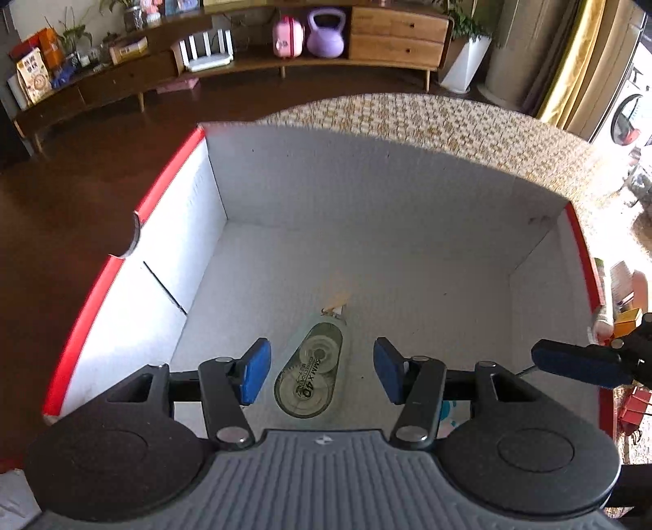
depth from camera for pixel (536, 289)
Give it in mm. 199 mm.
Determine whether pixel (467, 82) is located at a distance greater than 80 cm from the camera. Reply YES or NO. YES.
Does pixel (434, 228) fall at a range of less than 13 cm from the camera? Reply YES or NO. NO.
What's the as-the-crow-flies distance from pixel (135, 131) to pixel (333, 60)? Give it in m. 1.039 m.
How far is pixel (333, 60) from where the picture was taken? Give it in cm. 123.5 cm.
